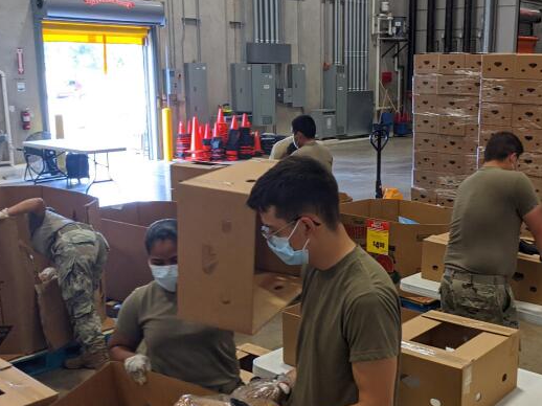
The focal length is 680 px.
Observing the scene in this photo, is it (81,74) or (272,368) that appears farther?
(81,74)

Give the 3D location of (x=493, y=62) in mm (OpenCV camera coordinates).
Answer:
(2176, -1381, 6553)

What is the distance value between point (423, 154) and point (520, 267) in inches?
169

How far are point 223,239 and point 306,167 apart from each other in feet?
1.93

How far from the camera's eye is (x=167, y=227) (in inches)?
105

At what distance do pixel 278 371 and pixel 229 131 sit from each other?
10.2 m

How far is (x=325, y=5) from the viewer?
14946 millimetres

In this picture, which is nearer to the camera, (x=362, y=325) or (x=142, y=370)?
(x=362, y=325)

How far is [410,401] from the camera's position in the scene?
7.26 feet

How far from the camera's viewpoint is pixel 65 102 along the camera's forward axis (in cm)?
1194

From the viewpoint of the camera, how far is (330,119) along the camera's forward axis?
15408 millimetres

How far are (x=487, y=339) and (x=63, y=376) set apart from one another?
2929 mm

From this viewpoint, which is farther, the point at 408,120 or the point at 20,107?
the point at 408,120

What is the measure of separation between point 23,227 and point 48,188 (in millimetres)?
674

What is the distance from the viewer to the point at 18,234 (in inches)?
166

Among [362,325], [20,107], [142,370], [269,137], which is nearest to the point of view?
[362,325]

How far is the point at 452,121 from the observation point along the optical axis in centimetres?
714

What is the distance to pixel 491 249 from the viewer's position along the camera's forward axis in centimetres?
320

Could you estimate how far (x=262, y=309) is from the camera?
2.16 metres

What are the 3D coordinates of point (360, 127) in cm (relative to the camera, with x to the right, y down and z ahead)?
(214, -180, 1619)

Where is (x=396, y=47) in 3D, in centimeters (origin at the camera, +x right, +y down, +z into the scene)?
(309, -383, 1673)

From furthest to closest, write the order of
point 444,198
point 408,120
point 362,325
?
1. point 408,120
2. point 444,198
3. point 362,325

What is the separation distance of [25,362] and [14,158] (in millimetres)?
7031
